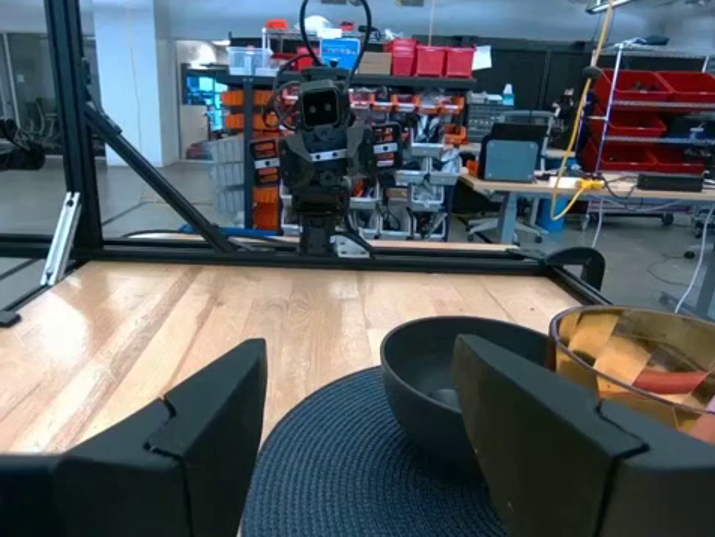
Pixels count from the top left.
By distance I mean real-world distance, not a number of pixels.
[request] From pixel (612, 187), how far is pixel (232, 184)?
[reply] 186.5 centimetres
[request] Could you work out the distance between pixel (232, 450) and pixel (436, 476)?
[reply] 29.7 centimetres
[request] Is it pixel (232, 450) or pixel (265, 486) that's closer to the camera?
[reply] pixel (232, 450)
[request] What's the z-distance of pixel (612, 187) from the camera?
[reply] 227.6 centimetres
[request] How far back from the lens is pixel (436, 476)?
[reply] 34.0 centimetres
